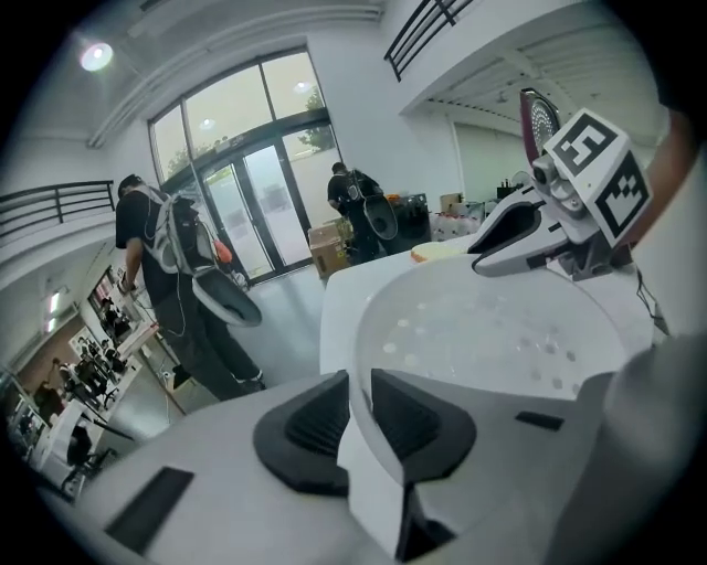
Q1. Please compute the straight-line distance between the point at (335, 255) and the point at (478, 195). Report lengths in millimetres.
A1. 3595 mm

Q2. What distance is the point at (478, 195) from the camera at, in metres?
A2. 3.079 m

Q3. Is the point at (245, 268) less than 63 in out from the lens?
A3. No

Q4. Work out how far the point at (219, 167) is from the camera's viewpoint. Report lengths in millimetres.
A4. 2089 mm

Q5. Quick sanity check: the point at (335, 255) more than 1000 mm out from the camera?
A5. Yes

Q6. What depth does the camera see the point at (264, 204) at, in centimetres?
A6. 262.1 cm

